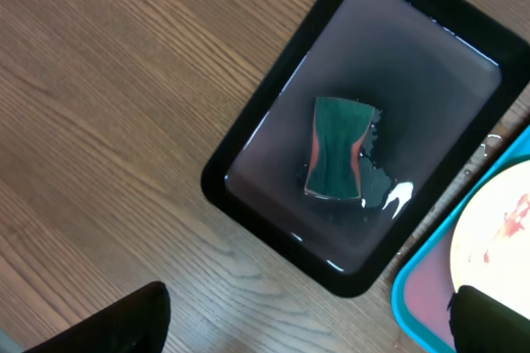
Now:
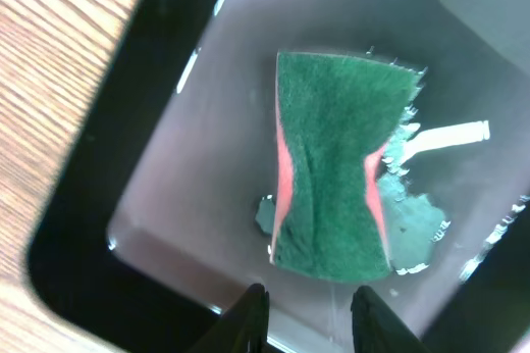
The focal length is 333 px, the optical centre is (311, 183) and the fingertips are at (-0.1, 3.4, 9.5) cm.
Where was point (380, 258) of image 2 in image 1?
[355, 190]
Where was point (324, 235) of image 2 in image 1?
[330, 177]
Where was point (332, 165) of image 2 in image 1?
[336, 146]
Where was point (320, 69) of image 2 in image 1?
[333, 104]
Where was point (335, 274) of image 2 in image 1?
[334, 195]
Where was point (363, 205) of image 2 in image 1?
[348, 165]
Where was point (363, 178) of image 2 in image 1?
[350, 153]
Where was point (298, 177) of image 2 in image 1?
[320, 150]
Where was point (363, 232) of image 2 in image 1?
[348, 177]
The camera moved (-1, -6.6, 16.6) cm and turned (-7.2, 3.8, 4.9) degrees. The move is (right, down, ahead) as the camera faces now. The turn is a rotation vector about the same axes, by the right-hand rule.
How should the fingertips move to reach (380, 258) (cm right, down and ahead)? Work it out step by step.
Match in image 1: (355, 190)
Lens distortion: small
Without the rotation = (355, 190) rotated by (7.2, -3.8, -4.9) degrees = (332, 145)
Disparity in y = 145 - 258 = -113 px
Pixels from centre = 145 - 183 = -38 px
Depth = (focal length · move down - pixels from centre · move ahead) / disparity = (333 · (-6.6) - (-38) · 16.6) / (-113) = (-2197.8 - (-630.8)) / (-113) = -1567 / (-113) = 13.9 cm
Right of the camera = (x - centre x) · depth / focal length = (380 - 311) · 13.9 / 333 = 2.9 cm
Down from the camera = (y - centre y) · depth / focal length = (258 - 183) · 13.9 / 333 = 3.1 cm
From the fingertips = (right, down, depth) - fingertips = (2.9, 3.1, 13.9) - (-0.1, 3.4, 9.5) = (3.0, -0.3, 4.4) cm
Is that point where the fingertips would close? no
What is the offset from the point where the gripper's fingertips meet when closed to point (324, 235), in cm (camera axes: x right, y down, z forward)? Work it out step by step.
Match in image 1: (330, 177)
Lens distortion: small
Without the rotation = (330, 177) rotated by (7.2, -3.8, -4.9) degrees = (306, 134)
Disparity in y = 134 - 235 = -101 px
Pixels from centre = 134 - 183 = -49 px
Depth = (focal length · move down - pixels from centre · move ahead) / disparity = (333 · (-6.6) - (-49) · 16.6) / (-101) = (-2197.8 - (-813.4)) / (-101) = -1384.4 / (-101) = 13.7 cm
Right of the camera = (x - centre x) · depth / focal length = (324 - 311) · 13.7 / 333 = 0.5 cm
Down from the camera = (y - centre y) · depth / focal length = (235 - 183) · 13.7 / 333 = 2.1 cm
From the fingertips = (right, down, depth) - fingertips = (0.5, 2.1, 13.7) - (-0.1, 3.4, 9.5) = (0.6, -1.3, 4.2) cm
Is that point where the fingertips would close? no
